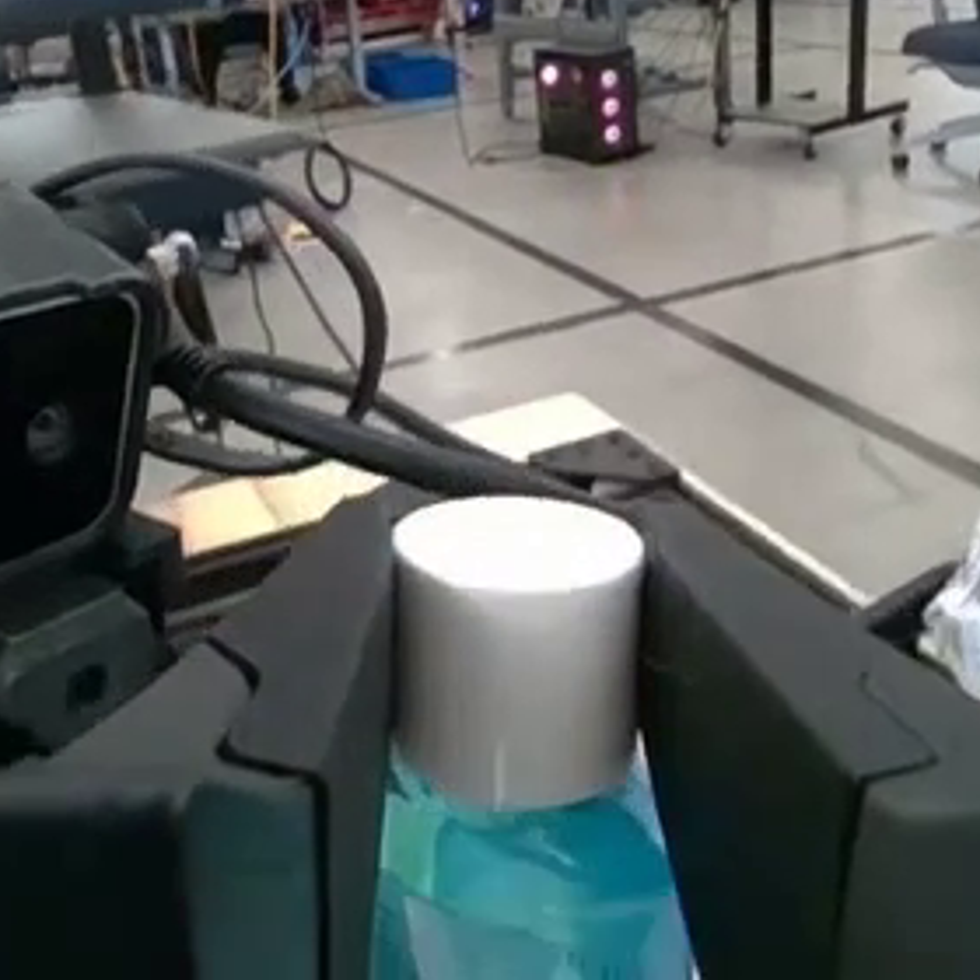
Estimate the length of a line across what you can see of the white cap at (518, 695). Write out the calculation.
True size ≈ 2.6 cm
Opposite edges: (518, 498), (518, 806)
Size in pixels = 806 - 498 = 308 px
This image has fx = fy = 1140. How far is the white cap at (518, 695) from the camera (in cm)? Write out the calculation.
Distance = focal length · true size / size in pixels = 1140 · 2.6 / 308 = 9.6 cm
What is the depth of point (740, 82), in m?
5.31
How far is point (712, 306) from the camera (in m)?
3.23
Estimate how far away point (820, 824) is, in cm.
6.3
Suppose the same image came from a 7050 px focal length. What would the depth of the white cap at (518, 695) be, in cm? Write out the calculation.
Distance = focal length · true size / size in pixels = 7050 · 2.6 / 308 = 59.5 cm
